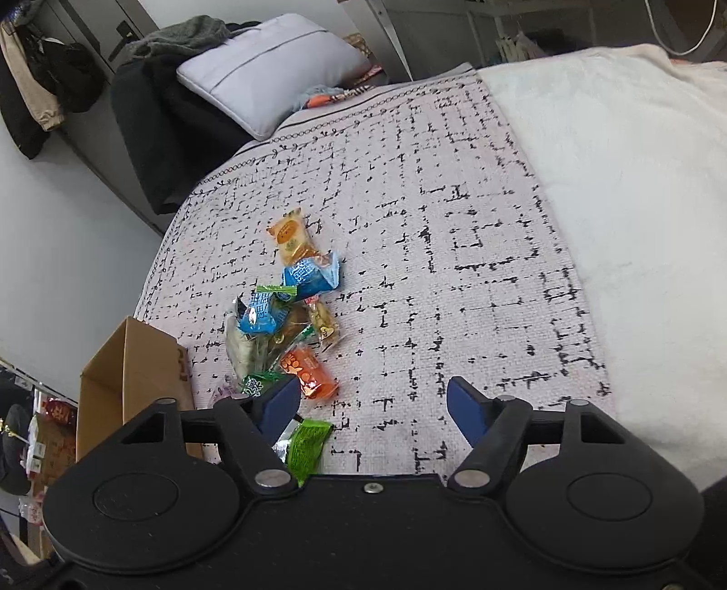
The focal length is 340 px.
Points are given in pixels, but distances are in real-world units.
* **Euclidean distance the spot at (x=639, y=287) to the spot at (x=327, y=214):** 32.6 cm.
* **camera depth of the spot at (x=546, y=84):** 36.1 cm.
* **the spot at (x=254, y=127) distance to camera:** 55.0 cm.
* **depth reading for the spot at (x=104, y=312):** 113.9 cm.
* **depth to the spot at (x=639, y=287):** 19.8 cm.
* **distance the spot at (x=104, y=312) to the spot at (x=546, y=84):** 165.6 cm.
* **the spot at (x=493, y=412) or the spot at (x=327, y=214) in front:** The spot at (x=493, y=412).
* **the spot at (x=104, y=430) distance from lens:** 31.0 cm.
